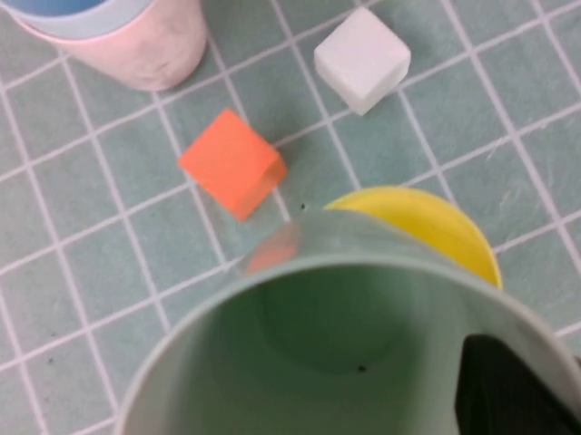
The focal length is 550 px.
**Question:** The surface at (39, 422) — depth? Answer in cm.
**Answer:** 29.9

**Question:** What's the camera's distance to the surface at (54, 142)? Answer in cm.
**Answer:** 31.7

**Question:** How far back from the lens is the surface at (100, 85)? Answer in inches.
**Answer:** 12.5

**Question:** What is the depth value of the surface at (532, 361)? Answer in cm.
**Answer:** 10.1

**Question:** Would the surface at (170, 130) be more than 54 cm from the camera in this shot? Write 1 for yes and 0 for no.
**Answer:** 0

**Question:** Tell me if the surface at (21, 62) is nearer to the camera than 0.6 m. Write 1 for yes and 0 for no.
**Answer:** 1

